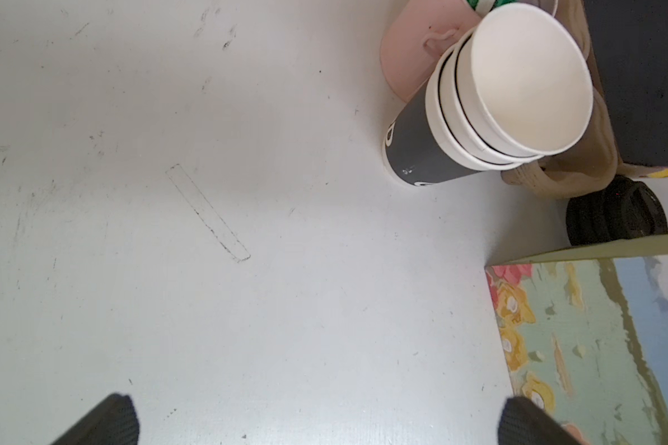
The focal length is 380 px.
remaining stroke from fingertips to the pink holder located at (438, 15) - 0.243 m.
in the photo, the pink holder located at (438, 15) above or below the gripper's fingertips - Above.
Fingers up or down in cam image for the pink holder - Up.
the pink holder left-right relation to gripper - Right.
